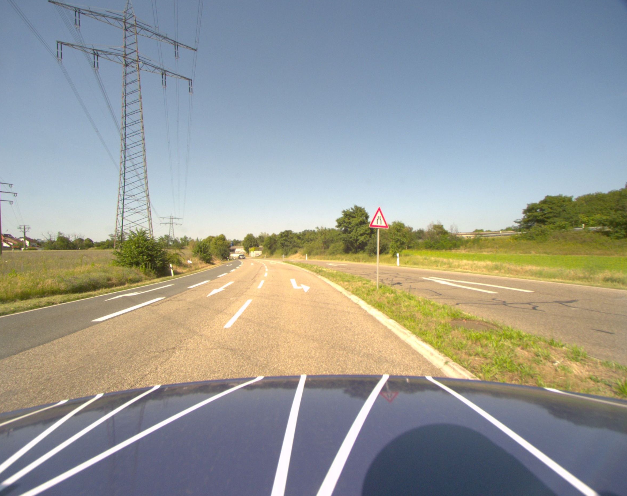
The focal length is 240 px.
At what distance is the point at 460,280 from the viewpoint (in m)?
12.6

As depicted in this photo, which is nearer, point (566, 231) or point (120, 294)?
point (120, 294)

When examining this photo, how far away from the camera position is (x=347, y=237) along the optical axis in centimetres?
4096

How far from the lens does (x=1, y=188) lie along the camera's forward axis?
51309 millimetres

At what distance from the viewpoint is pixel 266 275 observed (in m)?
18.6

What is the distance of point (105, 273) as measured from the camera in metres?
15.6

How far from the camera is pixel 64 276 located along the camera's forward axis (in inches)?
514

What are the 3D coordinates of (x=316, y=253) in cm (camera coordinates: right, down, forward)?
(40, 126, 5550)

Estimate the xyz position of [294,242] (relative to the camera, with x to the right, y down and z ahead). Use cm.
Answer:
(-615, -180, 7574)

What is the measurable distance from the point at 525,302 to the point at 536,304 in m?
0.24

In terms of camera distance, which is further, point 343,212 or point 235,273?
point 343,212

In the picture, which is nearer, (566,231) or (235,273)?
(235,273)

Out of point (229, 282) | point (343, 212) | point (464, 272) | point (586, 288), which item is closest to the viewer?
point (586, 288)

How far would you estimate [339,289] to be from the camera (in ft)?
32.5

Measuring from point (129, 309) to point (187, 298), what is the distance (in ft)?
6.69

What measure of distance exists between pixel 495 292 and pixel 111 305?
45.3ft

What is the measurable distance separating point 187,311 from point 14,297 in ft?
25.8

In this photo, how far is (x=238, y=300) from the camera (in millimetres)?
8731

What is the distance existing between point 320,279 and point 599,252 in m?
41.3

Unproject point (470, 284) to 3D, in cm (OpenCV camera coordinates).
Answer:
(703, 165, 1124)

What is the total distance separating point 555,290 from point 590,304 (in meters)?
2.58

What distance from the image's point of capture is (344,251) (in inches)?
1785

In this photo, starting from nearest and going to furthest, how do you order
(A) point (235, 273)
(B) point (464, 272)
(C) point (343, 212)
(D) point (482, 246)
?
(B) point (464, 272)
(A) point (235, 273)
(C) point (343, 212)
(D) point (482, 246)
